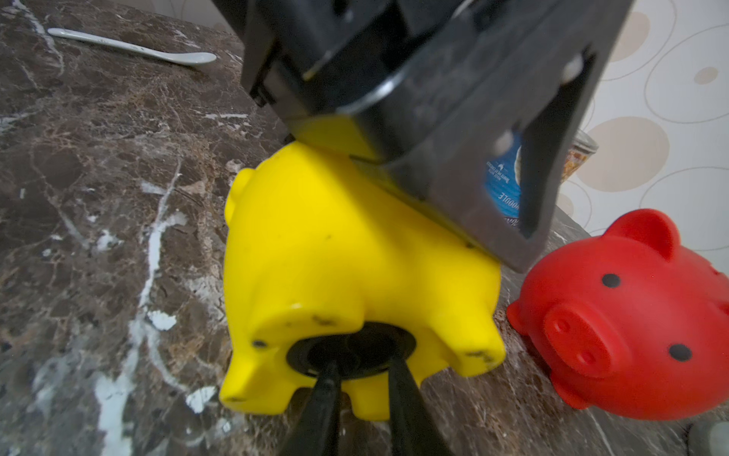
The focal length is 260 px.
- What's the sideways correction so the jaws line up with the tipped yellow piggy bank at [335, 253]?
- 0.8 cm left
